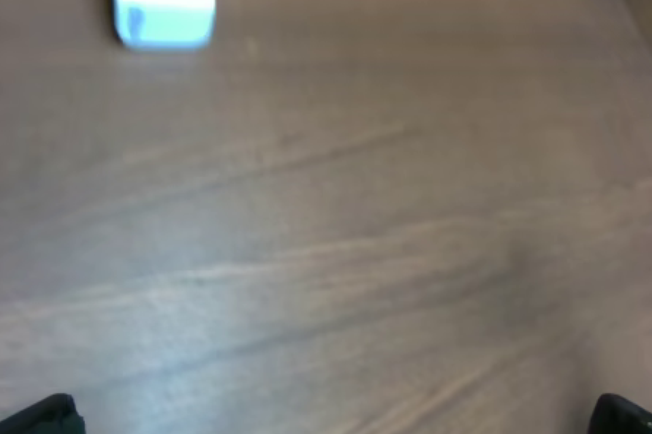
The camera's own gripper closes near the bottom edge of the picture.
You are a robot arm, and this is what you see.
Query: Looking down from my wrist, is the scanner off to my left? True or false?
Result: True.
Query: How much reach is still needed along the approach axis to get level with the scanner?
Result: 415 millimetres.
